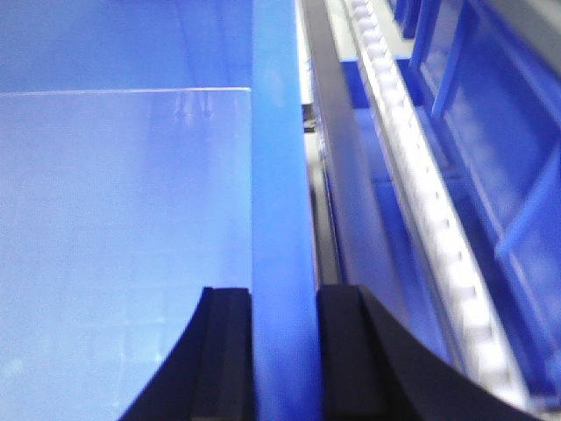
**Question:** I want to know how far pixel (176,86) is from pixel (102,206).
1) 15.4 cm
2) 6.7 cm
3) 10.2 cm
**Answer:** 3

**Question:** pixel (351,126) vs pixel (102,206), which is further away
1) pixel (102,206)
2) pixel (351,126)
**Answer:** 2

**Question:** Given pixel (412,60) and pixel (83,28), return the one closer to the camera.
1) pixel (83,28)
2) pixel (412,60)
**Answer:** 1

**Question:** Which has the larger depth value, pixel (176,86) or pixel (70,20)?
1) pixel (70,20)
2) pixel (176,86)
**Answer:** 2

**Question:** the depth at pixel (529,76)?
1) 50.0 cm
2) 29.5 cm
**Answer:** 2

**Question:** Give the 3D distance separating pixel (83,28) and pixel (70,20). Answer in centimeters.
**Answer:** 0.8 cm.

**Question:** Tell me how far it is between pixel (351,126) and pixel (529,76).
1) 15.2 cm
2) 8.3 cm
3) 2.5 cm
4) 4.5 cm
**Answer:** 1

